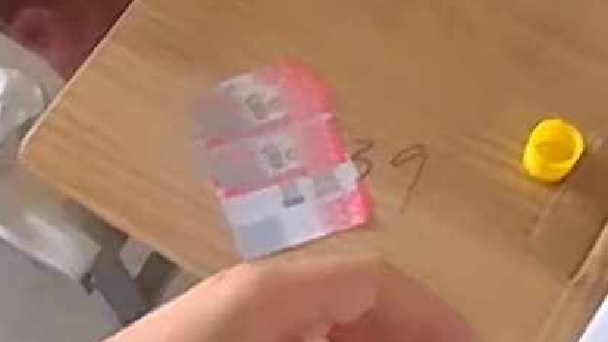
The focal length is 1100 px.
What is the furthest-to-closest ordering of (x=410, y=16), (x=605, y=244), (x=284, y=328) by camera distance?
1. (x=410, y=16)
2. (x=605, y=244)
3. (x=284, y=328)

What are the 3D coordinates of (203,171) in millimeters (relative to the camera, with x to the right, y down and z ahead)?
(-63, 0, 696)

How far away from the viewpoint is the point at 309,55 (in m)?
0.723

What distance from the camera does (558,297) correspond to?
0.651 m

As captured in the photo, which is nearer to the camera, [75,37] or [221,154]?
[221,154]

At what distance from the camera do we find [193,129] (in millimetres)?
709

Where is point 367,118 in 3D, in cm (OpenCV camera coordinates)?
(4.1, -3.4, 70.5)

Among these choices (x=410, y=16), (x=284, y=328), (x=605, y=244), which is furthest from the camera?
(x=410, y=16)

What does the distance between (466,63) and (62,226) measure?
12.32 inches

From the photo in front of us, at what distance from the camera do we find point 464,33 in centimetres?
72.2

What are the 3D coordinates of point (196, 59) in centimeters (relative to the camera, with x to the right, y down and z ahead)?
(-7.1, -7.3, 72.5)

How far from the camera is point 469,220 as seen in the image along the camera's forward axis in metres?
0.677

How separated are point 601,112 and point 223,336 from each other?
0.416m

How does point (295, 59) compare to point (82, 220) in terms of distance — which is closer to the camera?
point (295, 59)

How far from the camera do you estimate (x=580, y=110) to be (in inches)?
27.40

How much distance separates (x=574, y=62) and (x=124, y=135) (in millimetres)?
295

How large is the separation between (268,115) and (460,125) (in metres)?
0.123

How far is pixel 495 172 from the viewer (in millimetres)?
687

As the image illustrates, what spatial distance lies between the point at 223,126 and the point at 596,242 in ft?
0.796

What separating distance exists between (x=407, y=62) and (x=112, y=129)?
0.197 m

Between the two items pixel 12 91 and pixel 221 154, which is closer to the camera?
pixel 221 154

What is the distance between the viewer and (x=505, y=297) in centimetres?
65.4

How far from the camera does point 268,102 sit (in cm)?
71.1
